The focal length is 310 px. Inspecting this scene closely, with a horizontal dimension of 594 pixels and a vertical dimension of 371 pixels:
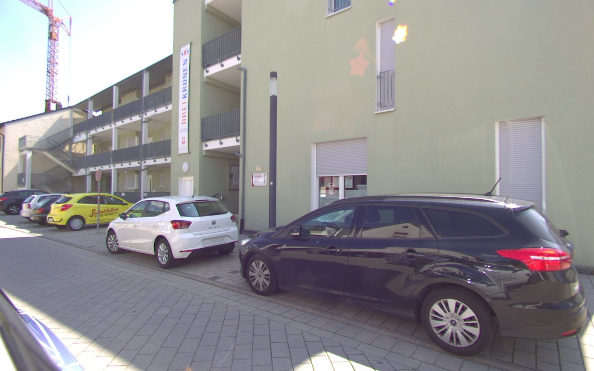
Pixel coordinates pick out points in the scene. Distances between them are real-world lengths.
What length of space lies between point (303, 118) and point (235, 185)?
237 inches

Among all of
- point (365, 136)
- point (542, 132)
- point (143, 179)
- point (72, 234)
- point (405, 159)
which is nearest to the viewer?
point (542, 132)

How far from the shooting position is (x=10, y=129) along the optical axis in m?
26.7

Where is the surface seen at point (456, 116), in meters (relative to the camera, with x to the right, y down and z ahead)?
(3.63, -1.46, 6.82)

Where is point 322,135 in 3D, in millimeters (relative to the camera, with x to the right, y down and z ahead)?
(866, -1372, 8970)

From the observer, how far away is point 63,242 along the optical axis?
9.96 m

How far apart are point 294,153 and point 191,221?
14.3 ft

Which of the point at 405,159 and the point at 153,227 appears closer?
the point at 153,227

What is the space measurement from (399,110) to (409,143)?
85 centimetres

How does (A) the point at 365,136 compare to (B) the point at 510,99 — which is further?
(A) the point at 365,136

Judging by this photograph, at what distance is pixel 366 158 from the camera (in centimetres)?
833

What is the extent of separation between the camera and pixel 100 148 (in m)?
30.7

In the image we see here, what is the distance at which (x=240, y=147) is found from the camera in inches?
440

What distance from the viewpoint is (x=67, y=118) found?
29.9m

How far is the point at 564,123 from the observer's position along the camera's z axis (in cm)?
566

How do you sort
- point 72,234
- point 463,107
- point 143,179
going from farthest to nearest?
point 143,179 > point 72,234 > point 463,107

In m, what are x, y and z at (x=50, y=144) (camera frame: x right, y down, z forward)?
(-22.59, -3.59, 28.80)

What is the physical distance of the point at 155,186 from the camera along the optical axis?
77.5 feet

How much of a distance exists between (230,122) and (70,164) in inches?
1022

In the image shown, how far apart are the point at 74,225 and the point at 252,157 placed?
8.17 metres

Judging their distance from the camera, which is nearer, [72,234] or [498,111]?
[498,111]

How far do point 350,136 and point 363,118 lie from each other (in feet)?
1.84

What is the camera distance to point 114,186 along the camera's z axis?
93.1 ft
